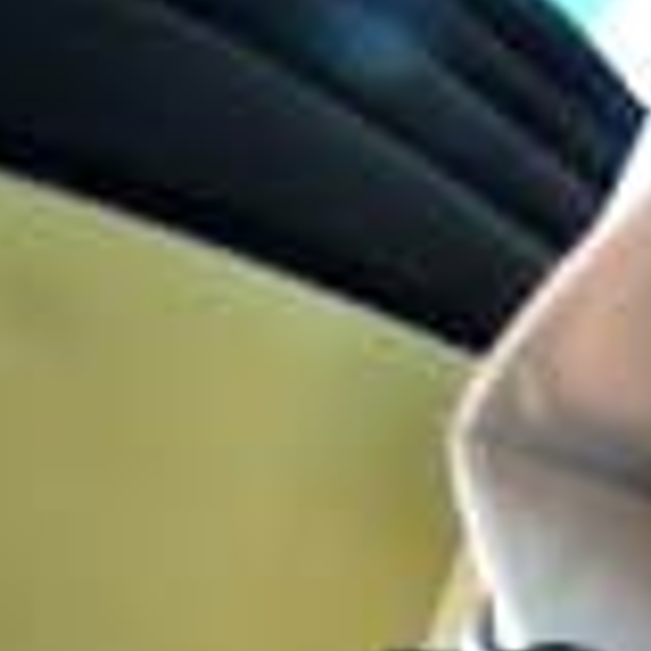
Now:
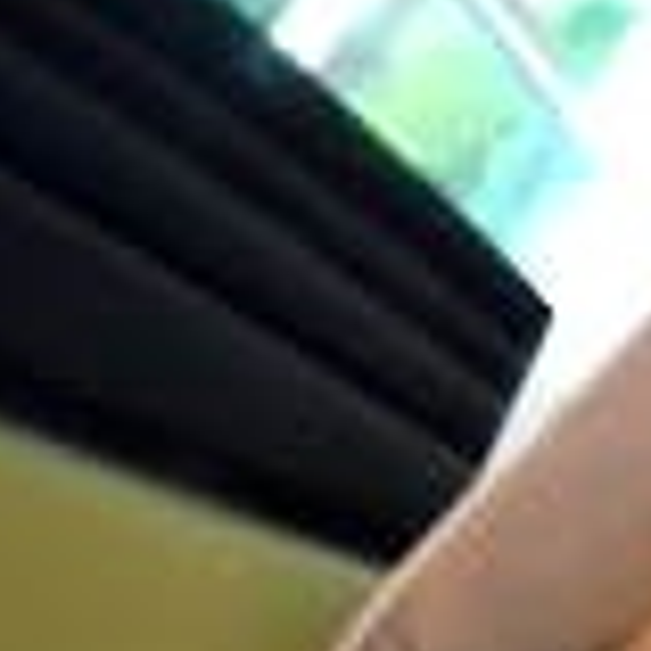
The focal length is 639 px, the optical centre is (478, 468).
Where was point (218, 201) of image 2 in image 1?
out of view
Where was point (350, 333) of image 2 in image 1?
[433, 115]
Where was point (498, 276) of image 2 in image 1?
[583, 68]
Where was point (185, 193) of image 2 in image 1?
out of view
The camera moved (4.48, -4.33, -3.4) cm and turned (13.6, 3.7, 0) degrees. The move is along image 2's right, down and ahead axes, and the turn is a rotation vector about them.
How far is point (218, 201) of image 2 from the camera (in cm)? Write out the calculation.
In image 1: out of view, so can't triangulate
Estimated depth: about 44.7 cm
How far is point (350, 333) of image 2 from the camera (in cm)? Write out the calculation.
In image 1: (433, 115)
Lens distortion: too large to triangulate
Estimated depth: about 54.1 cm
